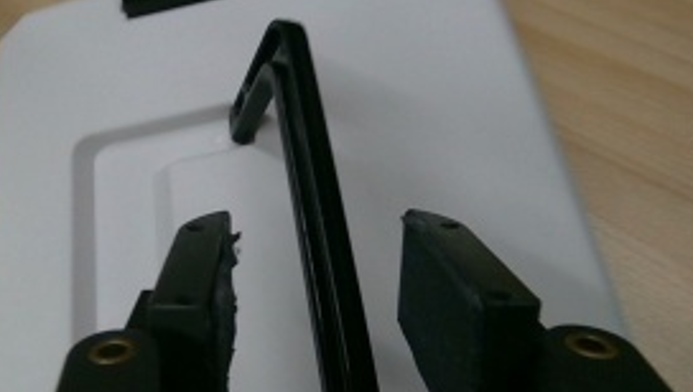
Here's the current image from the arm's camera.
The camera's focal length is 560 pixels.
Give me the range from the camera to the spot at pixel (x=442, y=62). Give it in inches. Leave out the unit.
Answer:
7.0
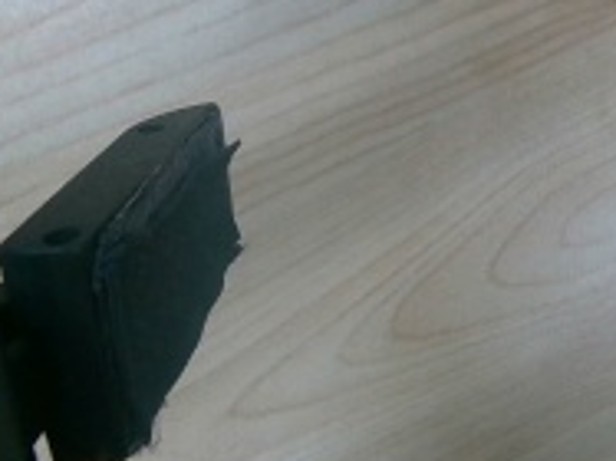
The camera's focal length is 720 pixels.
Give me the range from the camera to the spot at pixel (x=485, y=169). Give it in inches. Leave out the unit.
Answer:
7.4
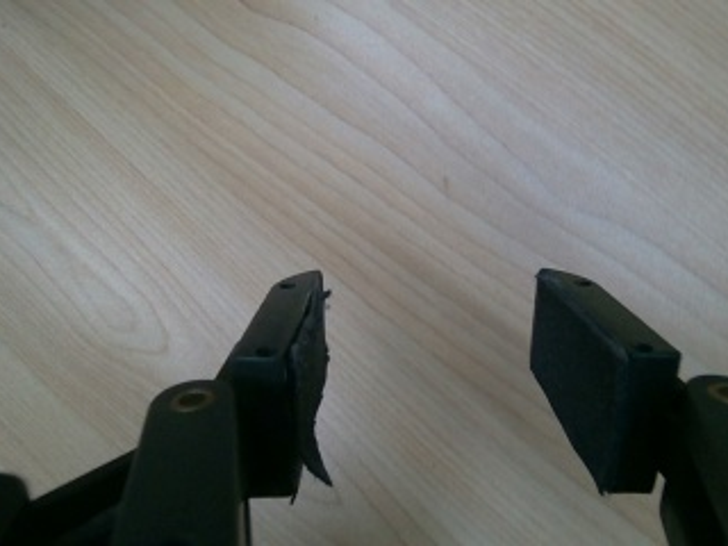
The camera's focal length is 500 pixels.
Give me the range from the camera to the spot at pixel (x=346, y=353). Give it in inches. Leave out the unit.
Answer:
6.3
